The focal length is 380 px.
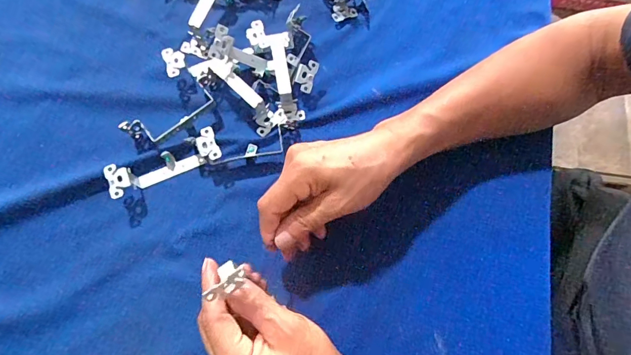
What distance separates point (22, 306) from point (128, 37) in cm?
29.0

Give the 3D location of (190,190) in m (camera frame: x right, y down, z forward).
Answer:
(-0.124, 0.013, 0.385)

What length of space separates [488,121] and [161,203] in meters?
0.323

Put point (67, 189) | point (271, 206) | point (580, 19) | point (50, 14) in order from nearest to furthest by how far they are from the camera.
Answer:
1. point (271, 206)
2. point (580, 19)
3. point (67, 189)
4. point (50, 14)

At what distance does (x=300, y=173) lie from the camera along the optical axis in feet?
0.994

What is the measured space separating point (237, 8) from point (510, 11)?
313 millimetres

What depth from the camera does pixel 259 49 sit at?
399 mm

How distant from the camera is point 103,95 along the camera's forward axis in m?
0.407

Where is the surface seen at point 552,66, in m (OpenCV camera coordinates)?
(0.212, -0.100, 0.337)

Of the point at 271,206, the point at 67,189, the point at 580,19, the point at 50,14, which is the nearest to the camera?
the point at 271,206

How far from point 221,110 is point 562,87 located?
12.92 inches

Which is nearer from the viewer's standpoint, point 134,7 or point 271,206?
point 271,206

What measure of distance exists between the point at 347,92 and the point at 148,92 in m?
0.213

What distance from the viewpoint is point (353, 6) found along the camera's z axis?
0.431 m

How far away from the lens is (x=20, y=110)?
15.74 inches

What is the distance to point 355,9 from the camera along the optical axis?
1.412 feet

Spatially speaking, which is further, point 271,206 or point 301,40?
point 301,40

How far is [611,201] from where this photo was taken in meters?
0.460

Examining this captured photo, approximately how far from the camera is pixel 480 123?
35.3 cm

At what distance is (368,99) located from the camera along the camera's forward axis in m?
0.404

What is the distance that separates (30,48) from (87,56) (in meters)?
0.062

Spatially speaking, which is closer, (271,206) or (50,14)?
(271,206)

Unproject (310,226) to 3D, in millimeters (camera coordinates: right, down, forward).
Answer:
(-4, 41, 320)
